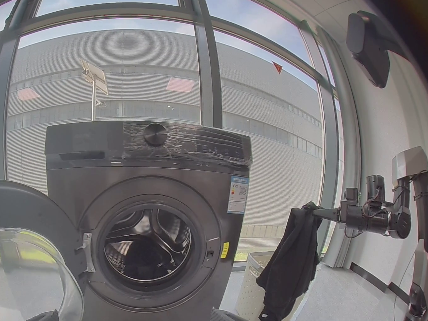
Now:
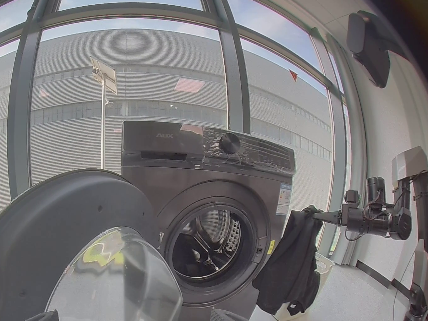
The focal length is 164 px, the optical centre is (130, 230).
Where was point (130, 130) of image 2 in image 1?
[52, 131]
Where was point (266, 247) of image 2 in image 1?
[219, 249]
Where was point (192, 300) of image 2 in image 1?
[135, 303]
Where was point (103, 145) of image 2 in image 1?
hidden
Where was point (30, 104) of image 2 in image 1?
[7, 109]
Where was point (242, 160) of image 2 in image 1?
[172, 152]
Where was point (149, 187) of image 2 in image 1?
[71, 188]
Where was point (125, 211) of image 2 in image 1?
[10, 213]
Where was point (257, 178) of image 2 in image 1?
[197, 172]
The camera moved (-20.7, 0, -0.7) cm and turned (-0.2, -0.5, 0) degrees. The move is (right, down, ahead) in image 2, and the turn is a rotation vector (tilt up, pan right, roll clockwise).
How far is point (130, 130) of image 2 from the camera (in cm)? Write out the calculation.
Match in image 1: (52, 131)
Lens distortion: too large to triangulate
Estimated depth ≈ 38.2 cm
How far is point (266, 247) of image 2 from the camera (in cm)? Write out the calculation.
Match in image 1: (219, 249)
Lens distortion: too large to triangulate
Estimated depth ≈ 49.0 cm
